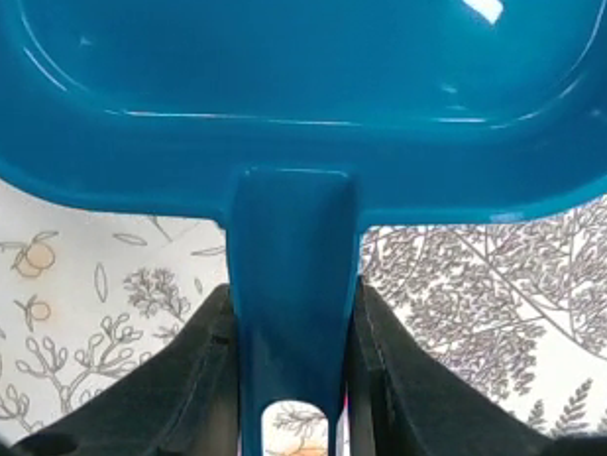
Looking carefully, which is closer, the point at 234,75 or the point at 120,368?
the point at 234,75

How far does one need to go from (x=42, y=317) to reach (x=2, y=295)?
0.58 inches

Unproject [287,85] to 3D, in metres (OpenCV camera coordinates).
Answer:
(-0.003, -0.025, 0.134)

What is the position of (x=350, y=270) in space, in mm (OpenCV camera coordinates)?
(7, 6, 120)

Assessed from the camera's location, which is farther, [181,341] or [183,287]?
[183,287]

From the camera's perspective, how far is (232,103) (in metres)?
0.134

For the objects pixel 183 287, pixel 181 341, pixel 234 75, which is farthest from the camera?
pixel 183 287

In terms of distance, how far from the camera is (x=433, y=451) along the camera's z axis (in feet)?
0.236

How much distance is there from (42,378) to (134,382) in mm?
191

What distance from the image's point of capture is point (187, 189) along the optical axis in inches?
4.42

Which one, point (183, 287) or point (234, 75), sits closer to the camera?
point (234, 75)

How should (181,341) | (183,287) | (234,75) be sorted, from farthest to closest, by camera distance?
(183,287)
(234,75)
(181,341)

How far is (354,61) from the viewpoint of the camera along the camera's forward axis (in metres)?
0.134

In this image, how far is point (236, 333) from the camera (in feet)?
0.402

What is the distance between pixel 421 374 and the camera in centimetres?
9.8

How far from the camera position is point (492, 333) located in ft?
0.952

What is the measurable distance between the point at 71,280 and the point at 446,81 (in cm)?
16.6

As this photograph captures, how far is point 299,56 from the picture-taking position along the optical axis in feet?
0.438

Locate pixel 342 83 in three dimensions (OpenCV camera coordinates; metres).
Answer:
(0.007, -0.025, 0.135)

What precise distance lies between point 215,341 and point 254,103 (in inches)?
1.75

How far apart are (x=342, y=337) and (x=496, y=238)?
0.161 metres

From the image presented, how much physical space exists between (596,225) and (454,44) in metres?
0.170

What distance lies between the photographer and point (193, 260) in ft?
0.859
